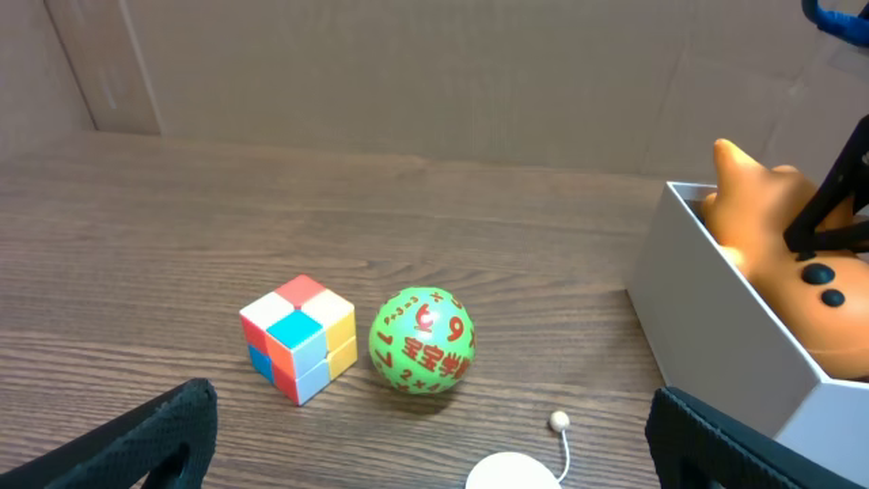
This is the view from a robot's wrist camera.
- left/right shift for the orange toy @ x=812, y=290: right 20.9 centimetres
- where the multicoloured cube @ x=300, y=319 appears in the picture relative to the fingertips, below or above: above
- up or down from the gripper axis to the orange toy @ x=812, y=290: down
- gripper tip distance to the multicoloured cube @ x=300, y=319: 18.4 centimetres
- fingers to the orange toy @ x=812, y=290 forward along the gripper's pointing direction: 13.6 centimetres
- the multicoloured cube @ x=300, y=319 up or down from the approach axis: down
